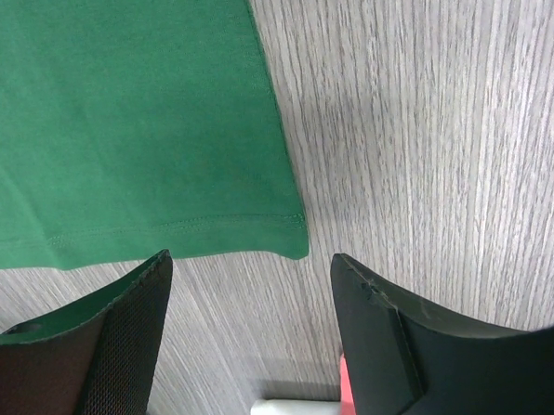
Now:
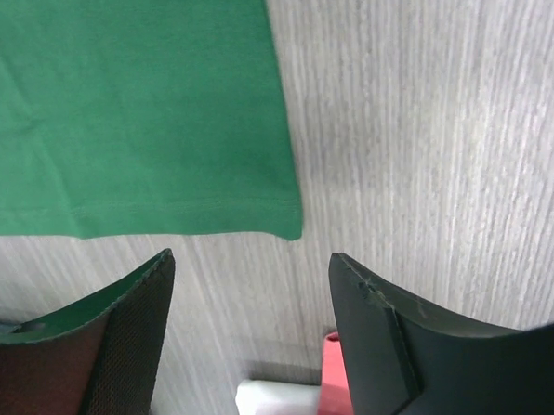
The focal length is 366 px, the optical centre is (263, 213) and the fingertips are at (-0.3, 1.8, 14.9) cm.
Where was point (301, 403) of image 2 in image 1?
out of view
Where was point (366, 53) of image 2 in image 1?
[372, 38]
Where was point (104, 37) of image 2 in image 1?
[55, 43]
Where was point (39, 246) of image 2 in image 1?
[20, 279]
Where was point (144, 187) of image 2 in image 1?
[125, 210]
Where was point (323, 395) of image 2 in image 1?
[343, 413]
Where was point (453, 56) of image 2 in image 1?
[480, 32]
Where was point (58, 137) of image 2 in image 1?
[20, 163]
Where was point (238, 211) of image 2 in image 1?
[233, 231]
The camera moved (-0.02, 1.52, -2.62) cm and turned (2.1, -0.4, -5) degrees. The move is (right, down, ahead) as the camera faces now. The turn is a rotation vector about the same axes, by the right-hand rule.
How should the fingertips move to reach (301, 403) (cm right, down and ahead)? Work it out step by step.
Same point in image 1: out of view, so can't triangulate
Estimated depth ~ 27.0 cm
Right of the camera = (x - centre x) * depth / focal length = (301 - 263) * 27.0 / 366 = 2.8 cm
Down from the camera = (y - centre y) * depth / focal length = (403 - 213) * 27.0 / 366 = 14.0 cm
Offset = (right, down, depth) - fingertips = (2.8, 14.0, 27.0) - (-0.3, 1.8, 14.9) = (3.1, 12.2, 12.1) cm
Between the fingers? no
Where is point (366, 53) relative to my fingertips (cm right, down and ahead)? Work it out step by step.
Same point in image 1: (372, 38)
Lens distortion: small
Without the rotation = (372, 38) rotated by (-2.1, 0.4, 5) degrees = (387, 64)
Parallax in x = 387 - 366 = 21 px
Pixels from centre = 387 - 263 = 124 px
Depth = (focal length * move right - pixels from centre * move ahead) / parallax = (366 * (-0.02) - 124 * (-2.62)) / 21 = (-7.32 - (-324.88)) / 21 = 317.56 / 21 = 15.1 cm
Right of the camera = (x - centre x) * depth / focal length = (366 - 263) * 15.1 / 366 = 4.2 cm
Down from the camera = (y - centre y) * depth / focal length = (53 - 213) * 15.1 / 366 = -6.6 cm
Offset = (right, down, depth) - fingertips = (4.2, -6.6, 15.1) - (-0.3, 1.8, 14.9) = (4.5, -8.4, 0.2) cm
Between the fingers? no
